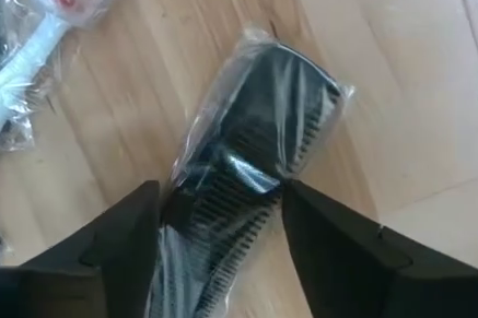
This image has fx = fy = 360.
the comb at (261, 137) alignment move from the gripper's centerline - 0 in right / 1 in up
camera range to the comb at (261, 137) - 3 in
